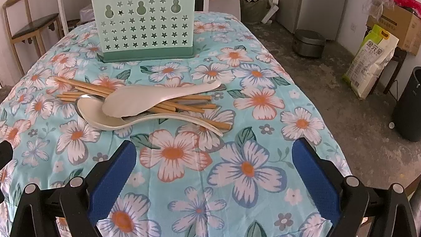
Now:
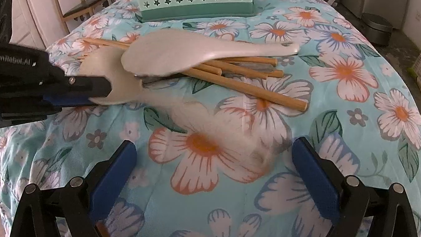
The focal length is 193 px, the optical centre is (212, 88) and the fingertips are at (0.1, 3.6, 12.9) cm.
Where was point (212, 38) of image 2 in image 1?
[165, 84]
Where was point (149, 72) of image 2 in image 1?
[125, 115]
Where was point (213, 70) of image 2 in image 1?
[169, 108]
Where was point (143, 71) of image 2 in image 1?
[122, 115]
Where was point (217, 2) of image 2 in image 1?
[165, 47]
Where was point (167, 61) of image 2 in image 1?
[136, 106]
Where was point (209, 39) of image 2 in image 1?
[163, 86]
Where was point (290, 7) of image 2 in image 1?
[222, 48]
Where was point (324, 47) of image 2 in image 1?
[245, 83]
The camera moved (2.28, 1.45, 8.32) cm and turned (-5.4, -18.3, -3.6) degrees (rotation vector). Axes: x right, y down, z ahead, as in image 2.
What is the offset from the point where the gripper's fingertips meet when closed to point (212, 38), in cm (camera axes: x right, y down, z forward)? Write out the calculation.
Same point in image 1: (165, 84)
Lens distortion: small
Without the rotation = (165, 84) rotated by (5.4, 18.3, 3.6) degrees = (228, 65)
Parallax in y = 65 − 38 = 27 px
Pixels from centre = 65 − 88 = -23 px
Depth = (focal length × move down − pixels from centre × move ahead) / parallax = (193 × 1.45 − (-23) × 8.32) / 27 = (279.85 − (-191.36)) / 27 = 471.21 / 27 = 17.5 cm
Right of the camera = (x − centre x) × depth / focal length = (212 − 212) × 17.5 / 193 = 0.0 cm
Down from the camera = (y − centre y) × depth / focal length = (38 − 88) × 17.5 / 193 = -4.5 cm
Offset = (right, down, depth) − fingertips = (0.0, -4.5, 17.5) − (0.1, 3.6, 12.9) = (-0.1, -8.1, 4.6) cm
Would the fingertips close on that exact spot? no
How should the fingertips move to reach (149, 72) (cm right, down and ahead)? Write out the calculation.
Same point in image 1: (125, 115)
Lens distortion: too large to triangulate
Estimated depth ≈ 14.5 cm
Right of the camera ≈ -4.9 cm
Down from the camera ≈ -1.3 cm
Offset = (right, down, depth) − fingertips = (-4.9, -1.3, 14.5) − (0.1, 3.6, 12.9) = (-5.0, -4.9, 1.6) cm
Would the fingertips close on that exact spot? no
